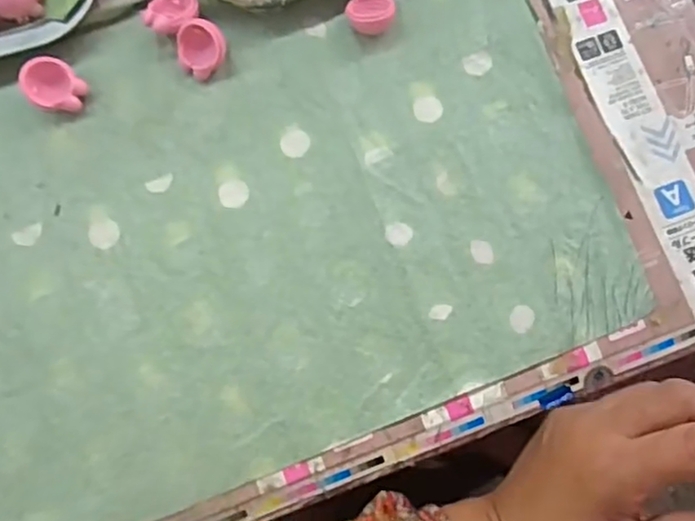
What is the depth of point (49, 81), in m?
0.364
